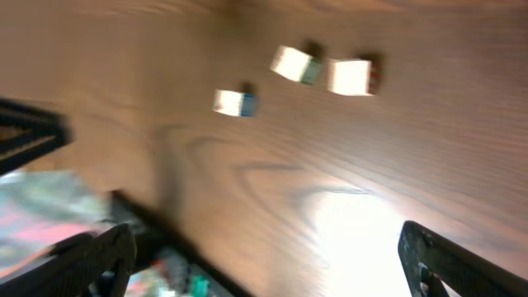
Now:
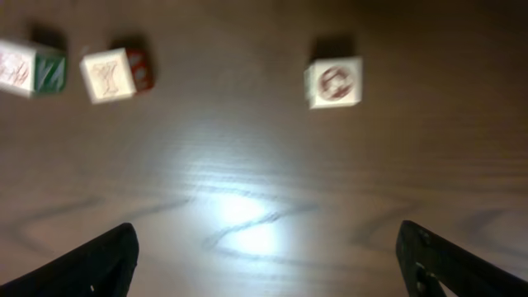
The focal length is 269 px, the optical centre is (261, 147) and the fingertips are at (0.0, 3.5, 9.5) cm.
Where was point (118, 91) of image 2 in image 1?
[351, 91]
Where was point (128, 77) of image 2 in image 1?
[364, 80]
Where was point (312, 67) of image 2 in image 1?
out of view
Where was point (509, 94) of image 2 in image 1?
out of view
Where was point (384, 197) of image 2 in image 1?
out of view
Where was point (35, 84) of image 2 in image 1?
[300, 77]
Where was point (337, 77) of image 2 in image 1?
out of view
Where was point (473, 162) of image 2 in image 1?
out of view
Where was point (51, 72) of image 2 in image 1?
[310, 72]
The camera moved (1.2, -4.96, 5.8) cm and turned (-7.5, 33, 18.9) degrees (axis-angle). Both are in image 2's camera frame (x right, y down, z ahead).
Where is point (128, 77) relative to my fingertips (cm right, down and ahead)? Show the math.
Same point in image 1: (364, 80)
Lens distortion: small
With the camera's turn undone = (364, 80) rotated by (7.5, -33, -18.9) degrees = (173, 38)
Parallax in x = 173 − 128 = 45 px
Pixels from centre = 173 − 261 = -88 px
Depth = (focal length × move right − pixels from centre × move ahead) ÷ parallax = (269 × 1.2 − (-88) × 5.8) ÷ 45 = (322.8 − (-510.4)) ÷ 45 = 833.2 ÷ 45 = 18.5 cm
Right of the camera ≈ -9.3 cm
Down from the camera ≈ -4.9 cm
From the fingertips = (right, down, depth) − fingertips = (-9.3, -4.9, 18.5) − (0.0, 3.5, 9.5) = (-9.3, -8.4, 9.0) cm
Between the fingers? no
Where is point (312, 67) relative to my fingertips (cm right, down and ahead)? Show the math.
Same point in image 1: out of view, so can't triangulate
Depth ≈ 17.6 cm
Right of the camera = (x − centre x) × depth ÷ focal length = (312 − 261) × 17.6 ÷ 269 = 3.3 cm
Down from the camera = (y − centre y) × depth ÷ focal length = (67 − 147) × 17.6 ÷ 269 = -5.2 cm
From the fingertips = (right, down, depth) − fingertips = (3.3, -5.2, 17.6) − (0.0, 3.5, 9.5) = (3.3, -8.7, 8.1) cm
Between the fingers? no
